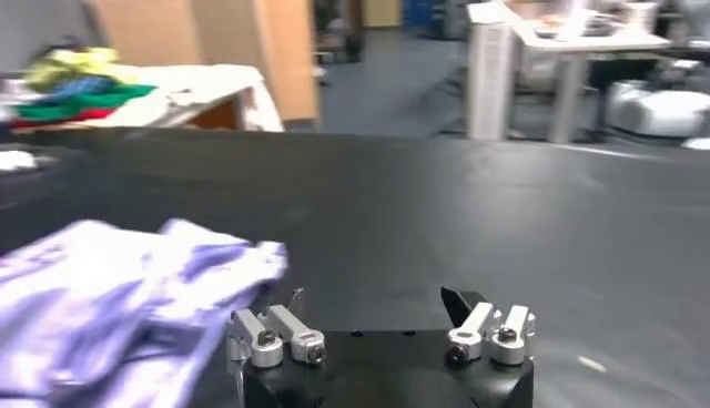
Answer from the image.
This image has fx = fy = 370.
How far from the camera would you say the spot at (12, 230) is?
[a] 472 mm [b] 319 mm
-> a
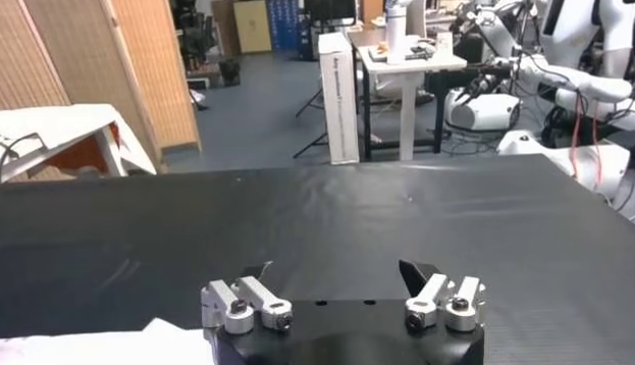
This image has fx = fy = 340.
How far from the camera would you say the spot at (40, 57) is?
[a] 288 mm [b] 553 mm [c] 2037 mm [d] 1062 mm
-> c
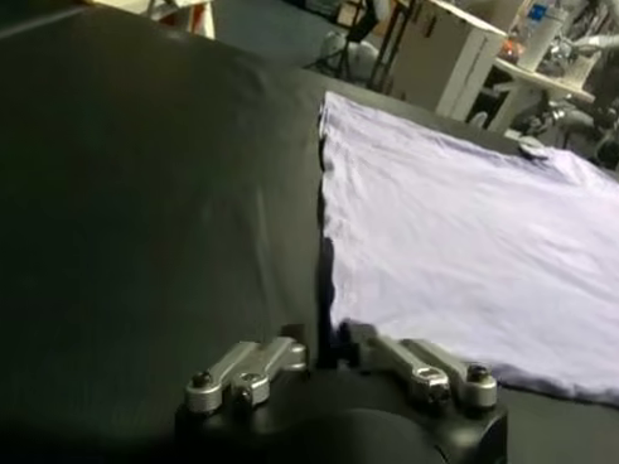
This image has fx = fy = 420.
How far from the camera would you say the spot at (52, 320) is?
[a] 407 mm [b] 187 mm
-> b
